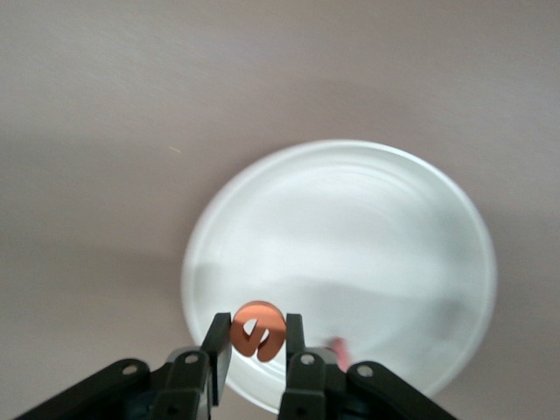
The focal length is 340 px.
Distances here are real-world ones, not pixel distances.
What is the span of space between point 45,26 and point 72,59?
0.076 ft

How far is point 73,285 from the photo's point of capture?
0.246 m

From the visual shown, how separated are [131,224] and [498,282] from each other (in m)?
0.263

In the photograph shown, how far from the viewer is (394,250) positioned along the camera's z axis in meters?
0.231

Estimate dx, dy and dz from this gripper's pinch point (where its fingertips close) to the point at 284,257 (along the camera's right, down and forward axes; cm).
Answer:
(1.3, -2.8, 6.9)

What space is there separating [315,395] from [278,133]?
0.164 metres

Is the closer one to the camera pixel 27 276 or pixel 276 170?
pixel 276 170

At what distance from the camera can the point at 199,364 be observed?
115mm

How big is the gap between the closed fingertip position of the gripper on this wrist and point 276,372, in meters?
0.103

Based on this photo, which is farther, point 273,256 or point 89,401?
point 273,256

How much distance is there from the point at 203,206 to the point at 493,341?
0.773 ft

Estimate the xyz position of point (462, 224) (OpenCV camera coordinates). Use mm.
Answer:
(113, 8, 212)

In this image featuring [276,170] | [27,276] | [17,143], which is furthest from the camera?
[27,276]

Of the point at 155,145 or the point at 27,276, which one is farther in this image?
the point at 27,276

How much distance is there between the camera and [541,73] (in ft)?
0.692

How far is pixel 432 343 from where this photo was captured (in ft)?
0.781

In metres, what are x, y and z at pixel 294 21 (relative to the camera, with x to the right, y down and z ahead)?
(0.007, -0.117, 0.206)

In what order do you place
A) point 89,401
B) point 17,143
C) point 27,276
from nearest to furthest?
point 89,401 → point 17,143 → point 27,276

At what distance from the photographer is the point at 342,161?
208 millimetres

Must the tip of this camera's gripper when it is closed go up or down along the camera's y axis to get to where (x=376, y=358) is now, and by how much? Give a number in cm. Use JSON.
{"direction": "down", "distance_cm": 4.9}

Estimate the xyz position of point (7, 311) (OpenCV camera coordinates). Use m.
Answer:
(-0.206, 0.075, 0.252)

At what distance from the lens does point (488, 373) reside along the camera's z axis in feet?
0.840

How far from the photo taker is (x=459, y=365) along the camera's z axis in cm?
22.9

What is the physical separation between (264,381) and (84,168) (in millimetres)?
196

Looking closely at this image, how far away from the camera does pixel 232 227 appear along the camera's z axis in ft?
0.715

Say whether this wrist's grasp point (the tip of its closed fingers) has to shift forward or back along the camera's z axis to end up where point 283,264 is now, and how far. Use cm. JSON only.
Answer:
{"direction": "forward", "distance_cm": 7.0}

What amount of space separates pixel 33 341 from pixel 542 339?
0.384 m
